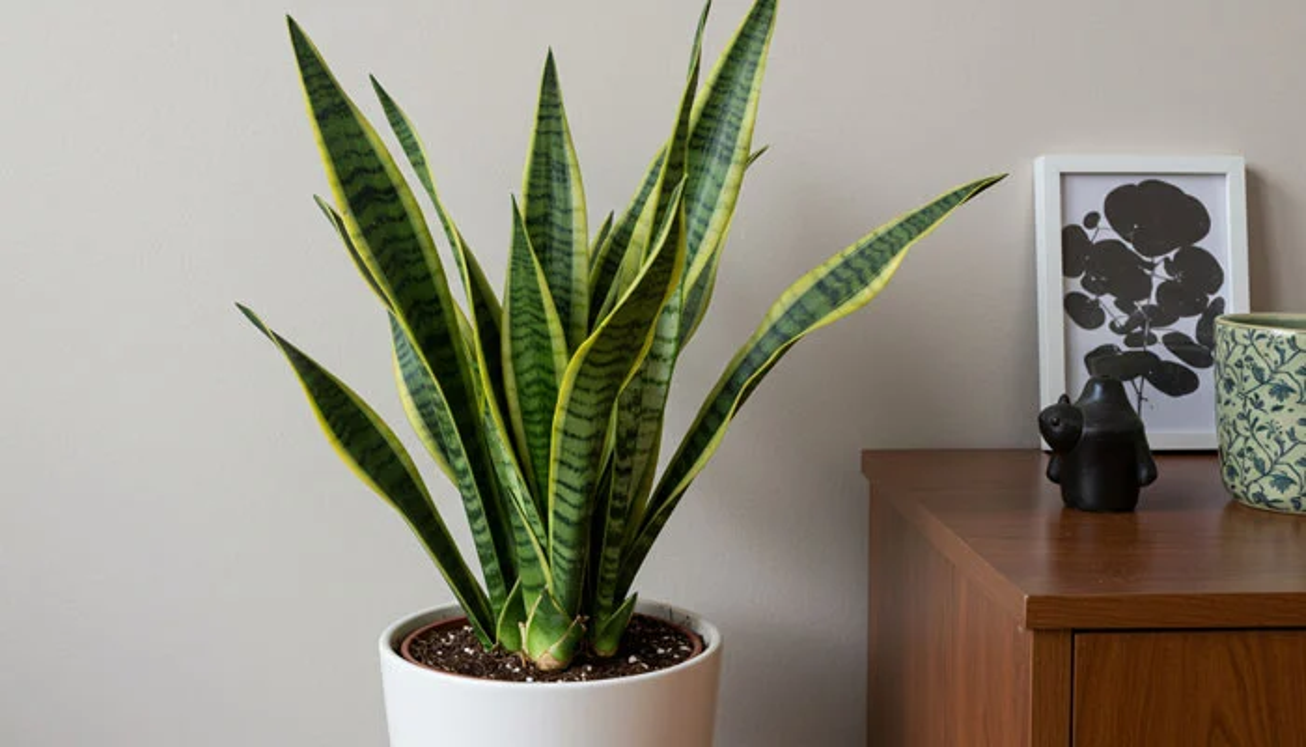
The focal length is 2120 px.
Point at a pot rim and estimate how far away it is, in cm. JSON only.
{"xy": [463, 680], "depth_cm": 125.6}
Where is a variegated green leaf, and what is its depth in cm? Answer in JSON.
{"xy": [648, 372], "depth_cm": 130.5}
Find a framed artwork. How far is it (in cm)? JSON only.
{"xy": [1139, 279], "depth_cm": 152.6}
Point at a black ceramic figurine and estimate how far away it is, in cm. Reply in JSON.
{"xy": [1097, 449], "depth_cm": 130.4}
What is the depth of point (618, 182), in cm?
151.7
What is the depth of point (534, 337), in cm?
127.1
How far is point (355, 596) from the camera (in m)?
1.543
